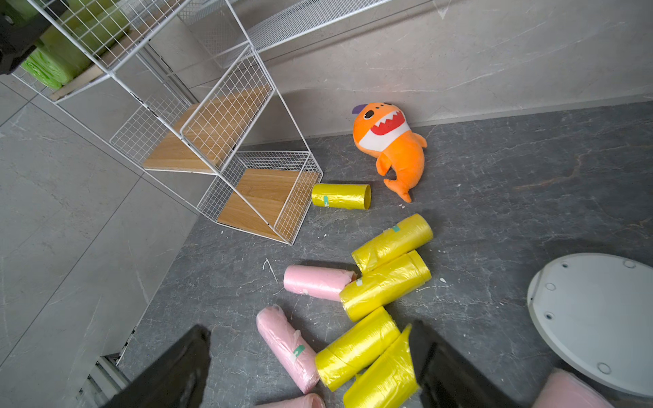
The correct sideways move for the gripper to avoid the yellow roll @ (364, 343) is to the left.
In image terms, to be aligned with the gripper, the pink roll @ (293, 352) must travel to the right.
